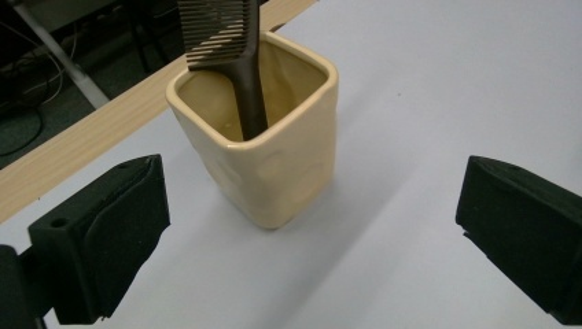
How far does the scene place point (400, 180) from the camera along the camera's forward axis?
24.9 centimetres

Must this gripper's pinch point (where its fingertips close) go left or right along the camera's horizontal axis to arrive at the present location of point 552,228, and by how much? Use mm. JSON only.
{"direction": "right", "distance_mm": 47}

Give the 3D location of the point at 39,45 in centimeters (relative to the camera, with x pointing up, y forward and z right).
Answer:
(59.1, 146.9, -125.2)

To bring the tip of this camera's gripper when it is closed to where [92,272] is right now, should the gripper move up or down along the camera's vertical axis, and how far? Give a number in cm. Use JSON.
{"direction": "down", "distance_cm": 2.0}

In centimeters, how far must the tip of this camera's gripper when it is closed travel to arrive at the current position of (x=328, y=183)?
13.6

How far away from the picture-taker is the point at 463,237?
217 millimetres

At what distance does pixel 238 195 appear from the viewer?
20.3cm

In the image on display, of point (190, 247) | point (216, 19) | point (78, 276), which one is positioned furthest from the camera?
point (190, 247)

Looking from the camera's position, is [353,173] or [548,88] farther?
[548,88]

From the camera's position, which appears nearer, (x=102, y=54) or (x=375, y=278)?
(x=375, y=278)

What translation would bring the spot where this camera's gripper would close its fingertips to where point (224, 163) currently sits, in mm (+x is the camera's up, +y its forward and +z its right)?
(2, 55, -47)

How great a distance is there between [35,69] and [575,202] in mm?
2069

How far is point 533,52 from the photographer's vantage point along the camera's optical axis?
32.0cm

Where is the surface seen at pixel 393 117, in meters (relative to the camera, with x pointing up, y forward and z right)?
(0.046, 0.287, 0.099)

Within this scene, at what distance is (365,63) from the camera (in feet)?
1.102

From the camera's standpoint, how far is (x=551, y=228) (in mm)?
64

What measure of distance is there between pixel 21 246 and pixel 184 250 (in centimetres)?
14.4

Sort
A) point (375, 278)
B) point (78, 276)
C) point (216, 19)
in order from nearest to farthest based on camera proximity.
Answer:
point (78, 276) < point (216, 19) < point (375, 278)

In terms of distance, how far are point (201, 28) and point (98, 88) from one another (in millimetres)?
1453

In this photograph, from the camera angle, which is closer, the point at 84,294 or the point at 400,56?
the point at 84,294

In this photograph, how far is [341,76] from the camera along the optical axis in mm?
328

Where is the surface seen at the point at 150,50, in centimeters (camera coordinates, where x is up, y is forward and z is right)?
(58.4, 150.6, -71.6)

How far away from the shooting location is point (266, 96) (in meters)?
0.235

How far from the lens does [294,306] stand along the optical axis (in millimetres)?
201

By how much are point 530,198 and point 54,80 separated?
1907 mm

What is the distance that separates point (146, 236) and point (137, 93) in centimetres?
35.0

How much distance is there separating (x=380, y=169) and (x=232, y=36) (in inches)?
6.22
